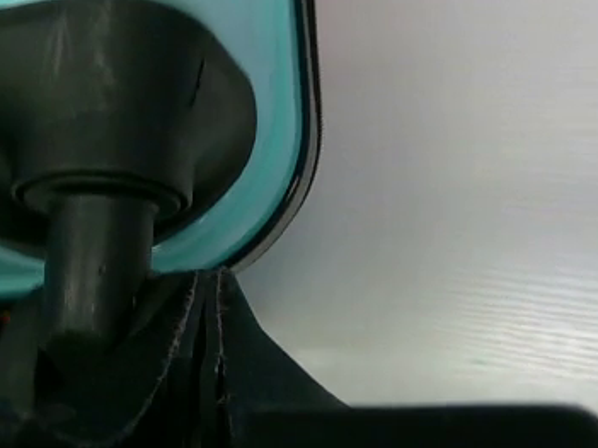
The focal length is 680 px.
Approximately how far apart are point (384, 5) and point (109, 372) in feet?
0.949

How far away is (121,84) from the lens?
0.135m

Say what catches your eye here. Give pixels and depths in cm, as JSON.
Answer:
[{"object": "black wheel housing", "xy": [75, 118], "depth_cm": 13.5}]

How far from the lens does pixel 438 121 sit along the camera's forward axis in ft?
1.048

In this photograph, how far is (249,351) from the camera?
0.096 metres

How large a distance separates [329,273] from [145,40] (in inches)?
7.66

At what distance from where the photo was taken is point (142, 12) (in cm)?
13.6

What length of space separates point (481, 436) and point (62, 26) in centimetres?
12.9

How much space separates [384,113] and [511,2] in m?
0.079

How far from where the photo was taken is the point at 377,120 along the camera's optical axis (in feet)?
1.070

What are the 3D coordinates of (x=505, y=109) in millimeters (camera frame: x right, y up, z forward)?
(93, 52, 314)

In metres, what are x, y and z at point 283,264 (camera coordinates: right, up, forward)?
(-0.008, -0.019, 0.320)

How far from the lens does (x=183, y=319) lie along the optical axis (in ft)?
0.364

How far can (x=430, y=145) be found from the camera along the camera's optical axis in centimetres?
31.8

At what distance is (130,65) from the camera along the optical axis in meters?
0.135
